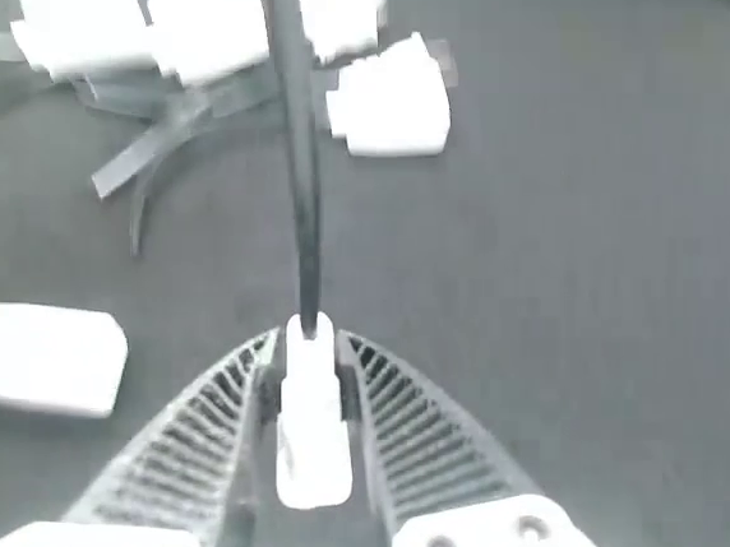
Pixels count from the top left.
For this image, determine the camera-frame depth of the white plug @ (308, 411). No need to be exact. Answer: approx. 11 centimetres
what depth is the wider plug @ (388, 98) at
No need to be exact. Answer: approx. 27 centimetres
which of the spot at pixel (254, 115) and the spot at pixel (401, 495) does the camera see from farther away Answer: the spot at pixel (254, 115)
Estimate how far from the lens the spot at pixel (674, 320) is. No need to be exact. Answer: approx. 26 centimetres
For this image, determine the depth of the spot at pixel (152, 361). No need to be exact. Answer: approx. 22 centimetres
